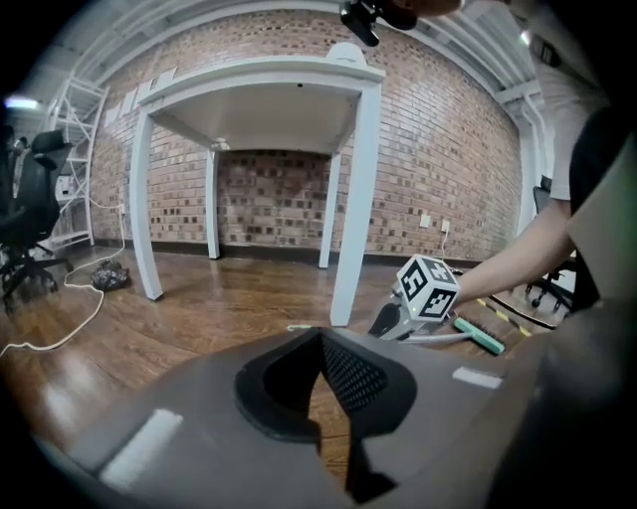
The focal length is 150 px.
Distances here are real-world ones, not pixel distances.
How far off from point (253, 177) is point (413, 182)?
109.3 cm

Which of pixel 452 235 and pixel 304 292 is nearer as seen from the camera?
pixel 304 292

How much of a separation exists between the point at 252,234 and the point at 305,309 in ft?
2.09

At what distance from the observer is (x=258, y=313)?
1.565 ft

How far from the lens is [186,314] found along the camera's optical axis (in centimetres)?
39.4

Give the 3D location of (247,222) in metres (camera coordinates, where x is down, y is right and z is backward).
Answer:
(-0.197, -0.450, -0.897)

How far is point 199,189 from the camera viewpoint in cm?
79.8

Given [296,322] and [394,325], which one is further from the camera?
[296,322]

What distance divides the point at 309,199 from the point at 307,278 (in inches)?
19.09

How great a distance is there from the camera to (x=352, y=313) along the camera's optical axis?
530mm

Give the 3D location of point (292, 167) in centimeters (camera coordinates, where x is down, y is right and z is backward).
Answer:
(-51.7, -15.6, -83.0)

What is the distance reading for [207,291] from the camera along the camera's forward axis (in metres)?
0.54

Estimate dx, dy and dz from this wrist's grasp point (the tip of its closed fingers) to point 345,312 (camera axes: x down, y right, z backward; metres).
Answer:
(0.130, 0.077, -0.329)

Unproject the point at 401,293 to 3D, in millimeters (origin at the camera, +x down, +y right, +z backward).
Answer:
(73, 149, -243)

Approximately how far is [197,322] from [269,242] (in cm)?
64.6

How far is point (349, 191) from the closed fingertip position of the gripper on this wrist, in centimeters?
32.6

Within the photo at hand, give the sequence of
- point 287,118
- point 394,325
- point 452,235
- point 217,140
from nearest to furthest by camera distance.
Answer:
point 394,325 → point 287,118 → point 217,140 → point 452,235

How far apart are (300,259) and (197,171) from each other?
3.023 ft

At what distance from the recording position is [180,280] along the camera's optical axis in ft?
1.88

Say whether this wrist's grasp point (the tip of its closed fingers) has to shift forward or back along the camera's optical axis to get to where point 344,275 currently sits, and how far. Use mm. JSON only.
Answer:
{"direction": "forward", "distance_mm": 296}

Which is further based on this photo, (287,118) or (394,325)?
(287,118)

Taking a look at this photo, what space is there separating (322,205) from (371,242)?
1.395 feet

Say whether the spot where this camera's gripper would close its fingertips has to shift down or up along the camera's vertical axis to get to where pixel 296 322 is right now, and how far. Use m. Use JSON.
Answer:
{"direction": "down", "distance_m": 0.174}

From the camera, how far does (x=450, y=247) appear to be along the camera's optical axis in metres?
1.12

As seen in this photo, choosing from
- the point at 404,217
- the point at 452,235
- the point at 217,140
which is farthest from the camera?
the point at 452,235

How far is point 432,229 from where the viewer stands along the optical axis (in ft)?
3.44

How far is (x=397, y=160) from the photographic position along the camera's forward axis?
87.4 cm
